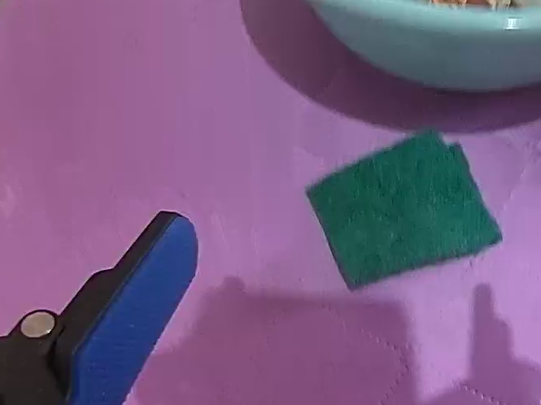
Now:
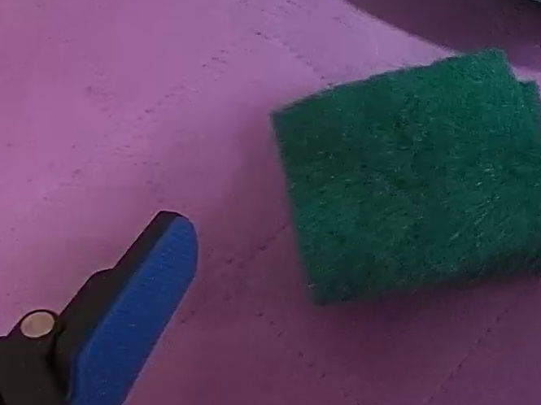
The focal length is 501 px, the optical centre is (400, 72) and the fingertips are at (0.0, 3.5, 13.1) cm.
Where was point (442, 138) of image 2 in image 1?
[406, 186]
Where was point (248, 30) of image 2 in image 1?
[275, 142]
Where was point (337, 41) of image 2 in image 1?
[334, 140]
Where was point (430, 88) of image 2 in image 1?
[395, 159]
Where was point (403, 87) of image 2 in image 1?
[379, 162]
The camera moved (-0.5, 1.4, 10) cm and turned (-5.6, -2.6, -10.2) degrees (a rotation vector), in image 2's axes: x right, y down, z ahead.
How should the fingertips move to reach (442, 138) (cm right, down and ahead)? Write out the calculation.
Match in image 1: (406, 186)
Lens distortion: small
With the camera's turn undone = (406, 186) rotated by (5.6, 2.6, 10.2) degrees = (413, 137)
Shift in x = 413 - 442 = -29 px
Pixels from centre = 413 - 400 = 13 px
Depth = (focal length × move right - pixels from centre × move ahead) / shift = (501 × (-0.5) - 13 × 10) / (-29) = (-250.5 - 130) / (-29) = -380.5 / (-29) = 13.1 cm
Right of the camera = (x - centre x) × depth / focal length = (442 - 400) × 13.1 / 501 = 1.1 cm
Down from the camera = (y - centre y) × depth / focal length = (138 - 72) × 13.1 / 501 = 1.7 cm
Offset = (right, down, depth) - fingertips = (1.1, 1.7, 13.1) - (0.0, 3.5, 13.1) = (1.1, -1.8, 0.0) cm
Is that point where the fingertips would close? maybe
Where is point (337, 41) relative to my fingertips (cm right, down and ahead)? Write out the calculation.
Match in image 1: (334, 140)
Lens distortion: small
With the camera's turn undone = (334, 140) rotated by (5.6, 2.6, 10.2) degrees = (351, 80)
Shift in y = 80 - 41 = 39 px
Pixels from centre = 80 - 72 = 8 px
Depth = (focal length × move down - pixels from centre × move ahead) / shift = (501 × 1.4 - 8 × 10) / 39 = (701.4 - 80) / 39 = 621.4 / 39 = 15.9 cm
Right of the camera = (x - centre x) × depth / focal length = (337 - 400) × 15.9 / 501 = -2.0 cm
Down from the camera = (y - centre y) × depth / focal length = (41 - 72) × 15.9 / 501 = -1.0 cm
Offset = (right, down, depth) - fingertips = (-2.0, -1.0, 15.9) - (0.0, 3.5, 13.1) = (-2.0, -4.5, 2.8) cm
Is that point where the fingertips would close? no
